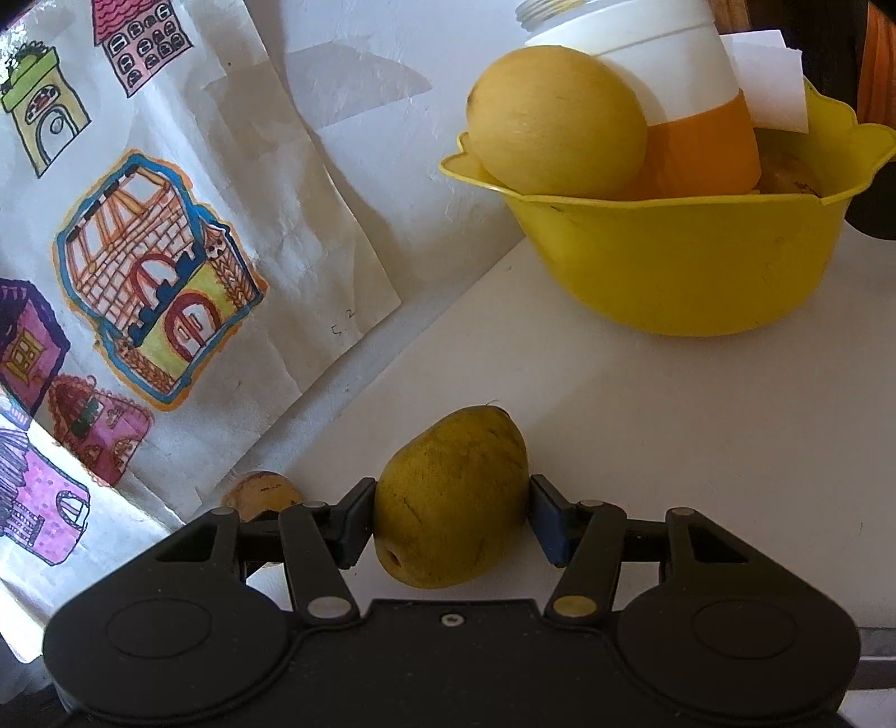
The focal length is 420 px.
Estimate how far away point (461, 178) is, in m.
0.137
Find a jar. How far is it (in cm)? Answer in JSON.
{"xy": [672, 84], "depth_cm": 10.2}
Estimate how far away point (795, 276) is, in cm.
12.0
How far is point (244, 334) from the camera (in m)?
0.180
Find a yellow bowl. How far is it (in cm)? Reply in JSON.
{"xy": [689, 269], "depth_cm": 12.1}
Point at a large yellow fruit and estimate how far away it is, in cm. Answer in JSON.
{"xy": [554, 120], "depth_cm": 9.5}
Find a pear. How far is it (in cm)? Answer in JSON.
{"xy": [452, 495], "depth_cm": 11.3}
